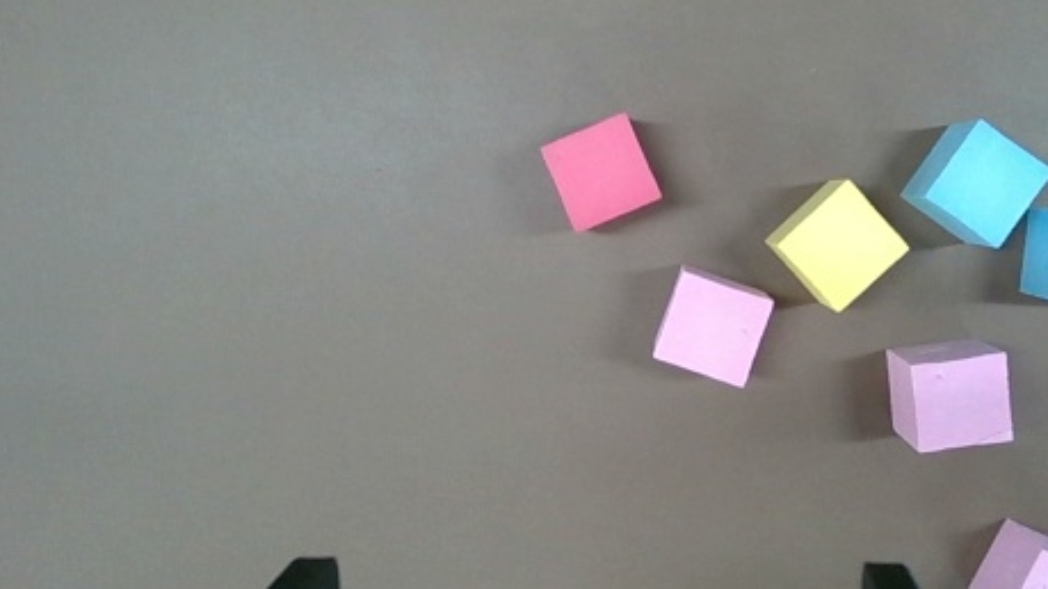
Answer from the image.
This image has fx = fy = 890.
Query: To set a sponge in the same half of the image as the blue block at (980,179), should the robot put it in the right or left half?
Result: right
Query: If this photo were mirrored left-to-right, would the pink block at (711,327) appear on the right or left of the pink cube at (1037,587)?
Result: right
Query: Sorting the image centre and the pink cube at (1037,587) by x descending, which comes first, the object or the centre?
Result: the object
Query: If this photo were flipped horizontally, which side would the blue block at (980,179) be on, left or right?
Result: left
Query: Which of the pink block at (711,327) or the pink cube at (1037,587) has the larger y coordinate if y increases downward in the image?
Result: the pink cube
